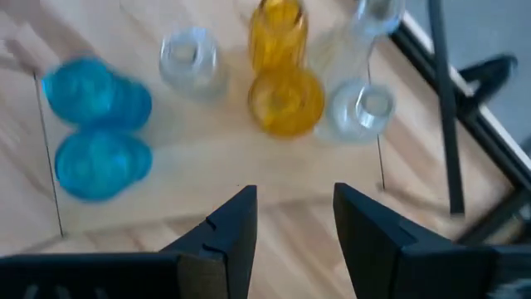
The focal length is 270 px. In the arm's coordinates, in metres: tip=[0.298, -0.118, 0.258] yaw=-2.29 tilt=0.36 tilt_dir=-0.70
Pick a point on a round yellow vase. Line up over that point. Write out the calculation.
Round yellow vase: pixel (285, 101)
Going straight down, the gripper lands at: (281, 166)
Error right in the picture: about 0.001 m
Error up in the picture: about 0.062 m
Picture right, in the arm's axes = (cos(yaw), sin(yaw)) = (cos(-2.29), sin(-2.29)) = (-0.659, -0.752)
Picture up, in the arm's axes = (-sin(yaw), cos(yaw)) = (0.752, -0.659)
Move = error right * picture right + error up * picture up = 0.001 * (-0.659, -0.752) + 0.062 * (0.752, -0.659) = (0.046, -0.042) m
Goal = tip + move = (0.298, -0.118) + (0.046, -0.042) = (0.344, -0.160) m
Distance to move = sqrt(0.046^2 + (-0.042)^2) = 0.062 m
Lined up before moving (within 0.02 m)? 0.062 >= 0.02, so no
